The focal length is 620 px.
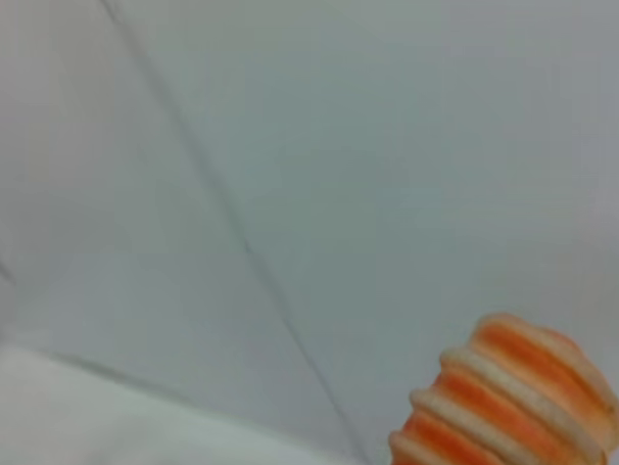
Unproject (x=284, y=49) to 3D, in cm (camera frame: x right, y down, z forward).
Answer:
(-1.1, -8.0, 27.1)

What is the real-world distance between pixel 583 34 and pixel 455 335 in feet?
0.54

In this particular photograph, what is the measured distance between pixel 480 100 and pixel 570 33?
4.0 cm

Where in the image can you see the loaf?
(510, 411)

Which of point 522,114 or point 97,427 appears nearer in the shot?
point 522,114

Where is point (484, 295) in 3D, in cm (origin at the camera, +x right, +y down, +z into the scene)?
(8.1, 2.9, 28.5)

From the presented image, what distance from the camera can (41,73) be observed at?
0.39 m

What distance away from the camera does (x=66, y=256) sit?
0.53 meters

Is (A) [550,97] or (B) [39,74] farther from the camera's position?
(B) [39,74]

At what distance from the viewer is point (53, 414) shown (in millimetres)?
631

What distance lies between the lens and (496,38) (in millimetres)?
216

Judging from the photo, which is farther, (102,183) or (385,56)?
(102,183)

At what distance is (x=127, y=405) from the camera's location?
0.60m

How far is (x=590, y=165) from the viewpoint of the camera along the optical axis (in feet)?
0.73

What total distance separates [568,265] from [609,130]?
0.201 ft

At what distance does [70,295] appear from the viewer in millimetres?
580

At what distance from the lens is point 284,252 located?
35.1 centimetres

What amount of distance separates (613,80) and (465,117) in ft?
0.18
